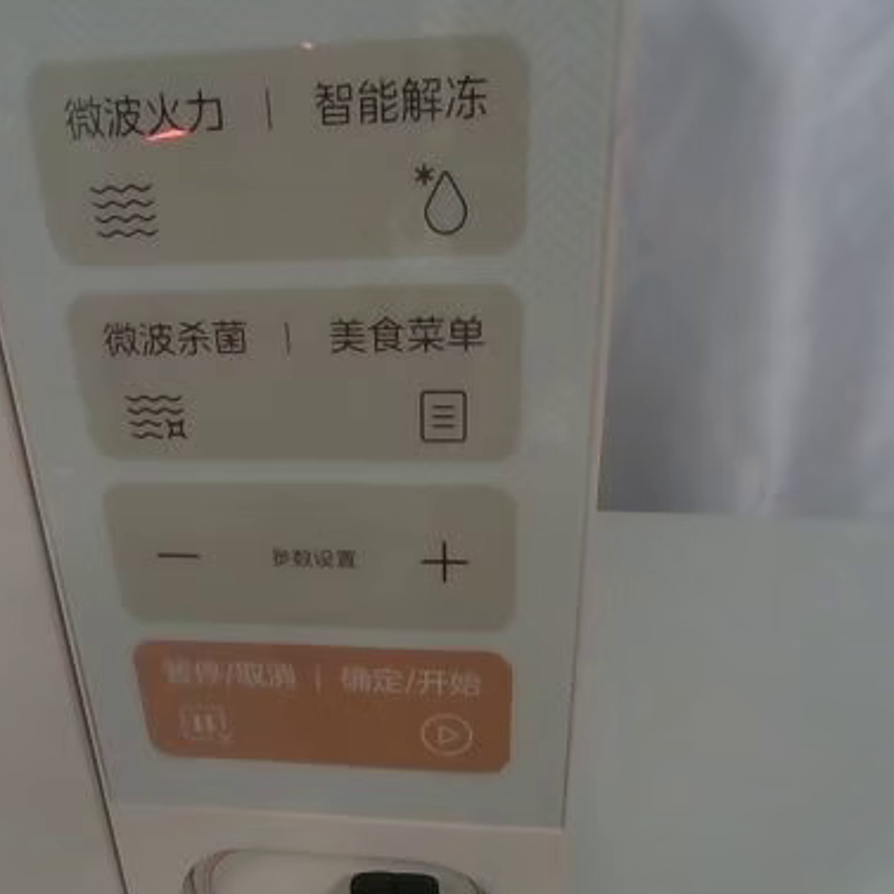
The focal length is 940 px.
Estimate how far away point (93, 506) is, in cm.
13.6
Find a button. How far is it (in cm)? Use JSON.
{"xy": [219, 556], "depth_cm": 13.6}
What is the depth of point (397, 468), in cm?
12.5
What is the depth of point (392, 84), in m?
0.103
